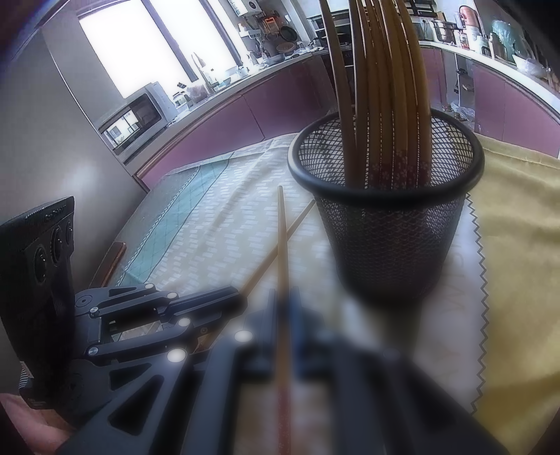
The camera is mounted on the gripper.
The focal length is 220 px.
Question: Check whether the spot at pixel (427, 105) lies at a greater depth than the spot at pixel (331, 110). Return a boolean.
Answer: False

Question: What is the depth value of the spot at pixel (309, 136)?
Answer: Approximately 10.2 centimetres.

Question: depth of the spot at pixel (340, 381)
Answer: Approximately 5.5 centimetres.

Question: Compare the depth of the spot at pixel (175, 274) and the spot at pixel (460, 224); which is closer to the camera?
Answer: The spot at pixel (460, 224).

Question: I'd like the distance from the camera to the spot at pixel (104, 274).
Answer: Approximately 30.0 centimetres.

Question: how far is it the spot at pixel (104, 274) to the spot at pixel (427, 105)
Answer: Approximately 48.6 centimetres.

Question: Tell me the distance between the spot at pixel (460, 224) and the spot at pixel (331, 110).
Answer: Approximately 239.5 centimetres.

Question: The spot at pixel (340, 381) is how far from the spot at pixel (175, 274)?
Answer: Approximately 22.0 centimetres.

